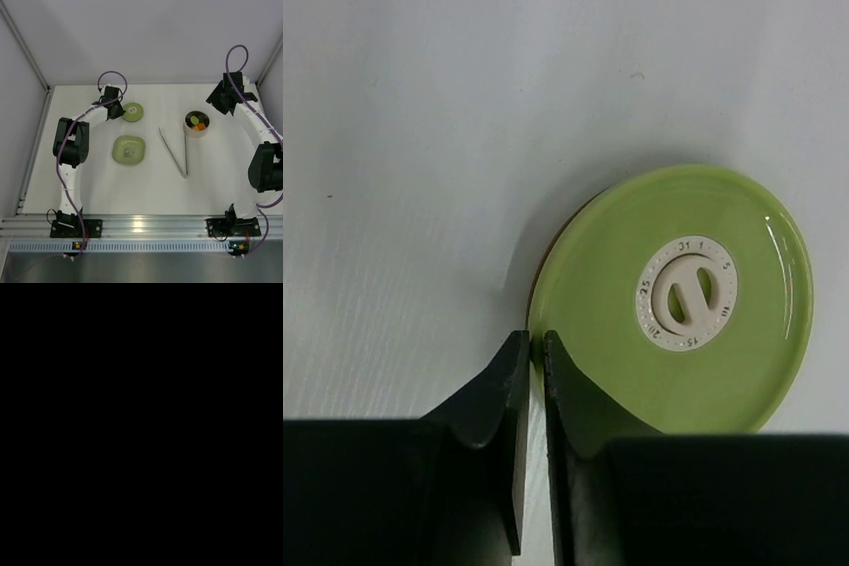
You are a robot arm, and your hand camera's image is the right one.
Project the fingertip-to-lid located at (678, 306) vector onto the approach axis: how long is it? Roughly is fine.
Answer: 2 cm
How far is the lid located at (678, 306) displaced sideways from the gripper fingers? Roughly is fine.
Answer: Right 5 cm
